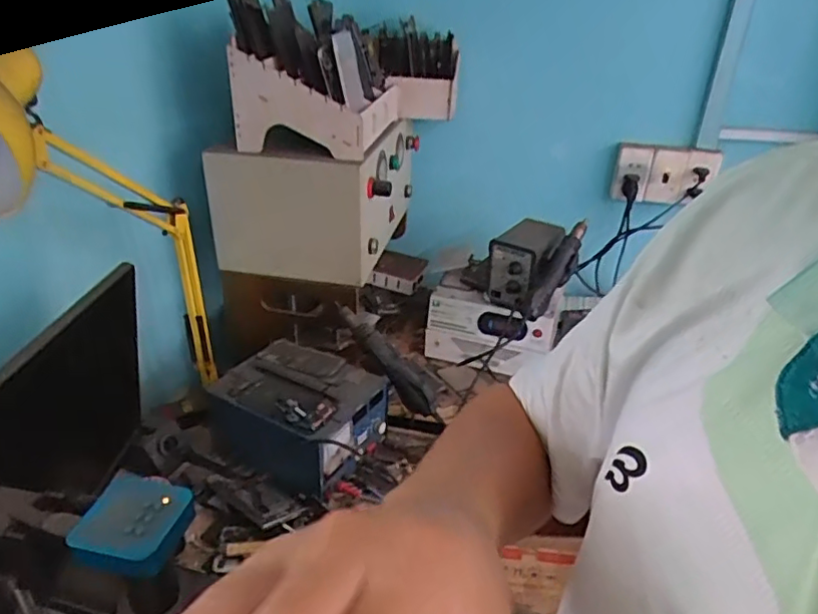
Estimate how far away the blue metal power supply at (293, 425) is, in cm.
97.7
